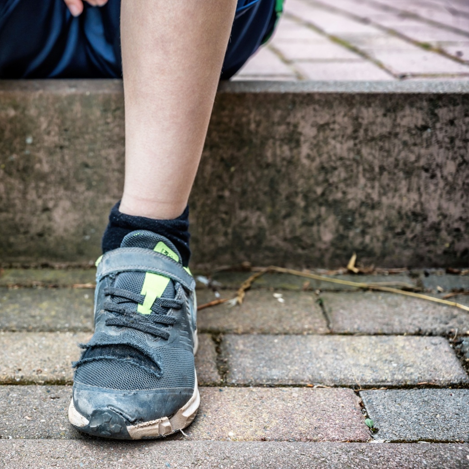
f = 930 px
The breadth of the worn gray sneaker at [139, 345] is about 8 cm.
The range from the camera to the worn gray sneaker at [139, 345] is 66 cm.
